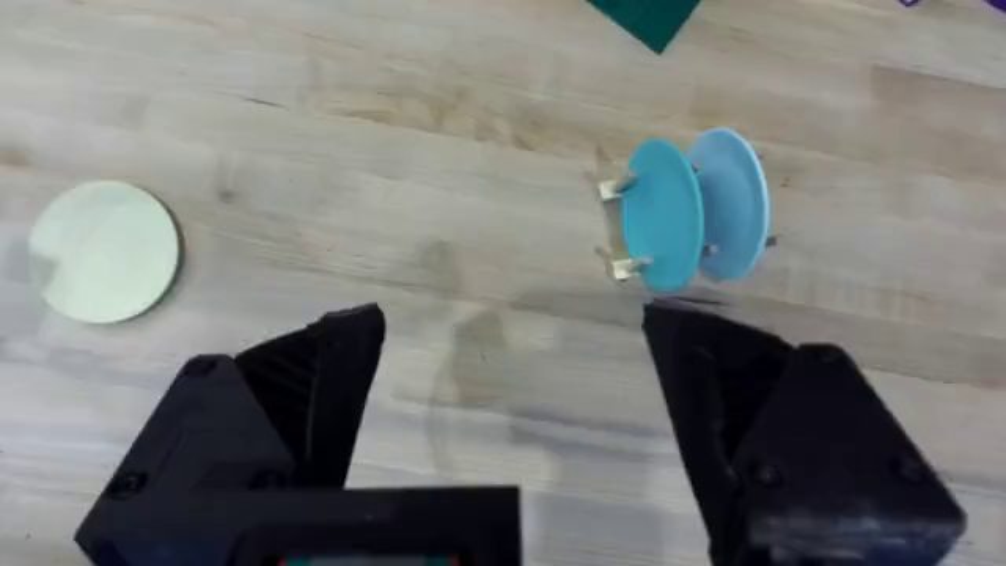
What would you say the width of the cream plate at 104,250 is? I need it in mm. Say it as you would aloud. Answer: One hundred ten millimetres
